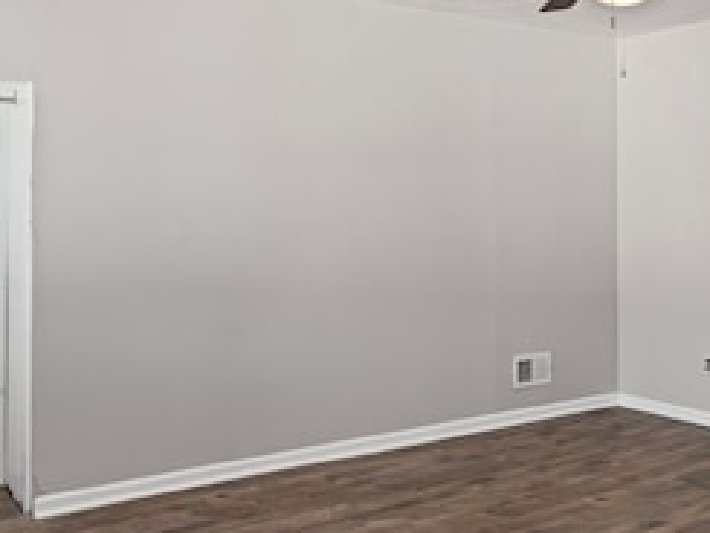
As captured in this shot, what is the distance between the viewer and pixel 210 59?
4779 millimetres

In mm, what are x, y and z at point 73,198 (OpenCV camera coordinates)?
(-1248, -314, 4506)

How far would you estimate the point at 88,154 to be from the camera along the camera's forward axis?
14.9 feet

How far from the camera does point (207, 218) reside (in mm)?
4818

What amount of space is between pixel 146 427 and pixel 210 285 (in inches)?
29.4

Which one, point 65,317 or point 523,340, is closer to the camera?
point 65,317

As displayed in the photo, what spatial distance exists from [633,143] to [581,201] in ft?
1.77

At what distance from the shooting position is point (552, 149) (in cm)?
584

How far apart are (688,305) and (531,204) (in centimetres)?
119

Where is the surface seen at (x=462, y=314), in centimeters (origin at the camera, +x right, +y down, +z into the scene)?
(66, 29, 555)

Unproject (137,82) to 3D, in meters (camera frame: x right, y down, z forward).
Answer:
(-1.00, -0.88, 4.62)

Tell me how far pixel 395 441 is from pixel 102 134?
227 cm

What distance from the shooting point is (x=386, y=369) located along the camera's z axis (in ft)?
17.5

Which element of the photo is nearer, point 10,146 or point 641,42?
point 10,146

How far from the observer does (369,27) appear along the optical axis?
5.17m

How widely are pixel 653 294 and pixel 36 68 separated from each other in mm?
3835

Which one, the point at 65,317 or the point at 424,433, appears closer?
the point at 65,317

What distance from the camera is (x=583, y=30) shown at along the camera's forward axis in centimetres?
577

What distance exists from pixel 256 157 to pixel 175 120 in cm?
44

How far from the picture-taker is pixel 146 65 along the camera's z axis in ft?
15.2

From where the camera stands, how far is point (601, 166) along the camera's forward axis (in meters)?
6.07
